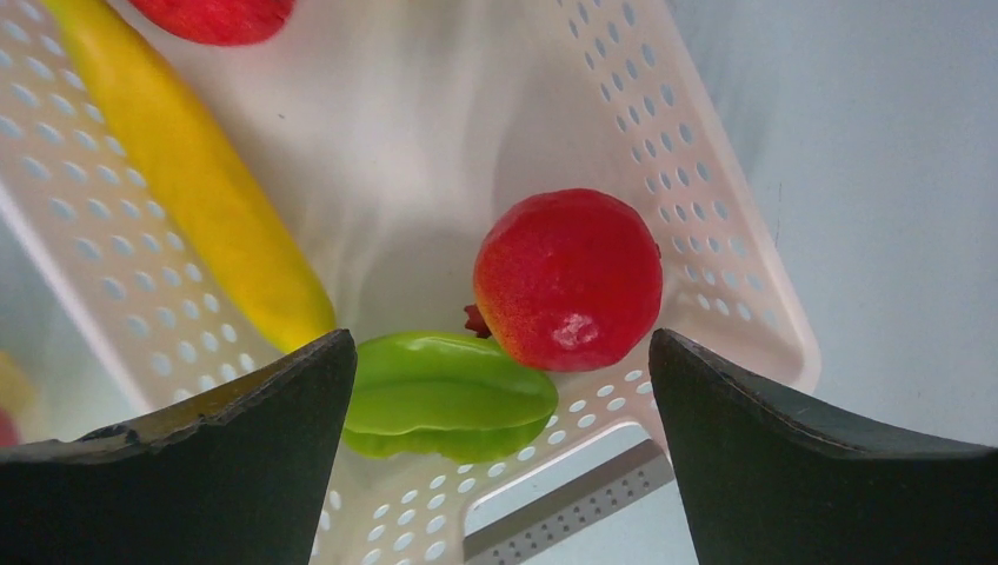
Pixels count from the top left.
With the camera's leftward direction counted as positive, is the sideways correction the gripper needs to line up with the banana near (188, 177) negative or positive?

positive

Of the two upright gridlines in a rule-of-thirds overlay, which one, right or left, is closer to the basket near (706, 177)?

right

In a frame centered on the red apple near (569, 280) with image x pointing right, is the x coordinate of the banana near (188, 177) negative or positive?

negative

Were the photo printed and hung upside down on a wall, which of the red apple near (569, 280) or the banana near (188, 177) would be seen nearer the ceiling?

the red apple

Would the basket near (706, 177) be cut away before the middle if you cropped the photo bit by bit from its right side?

yes

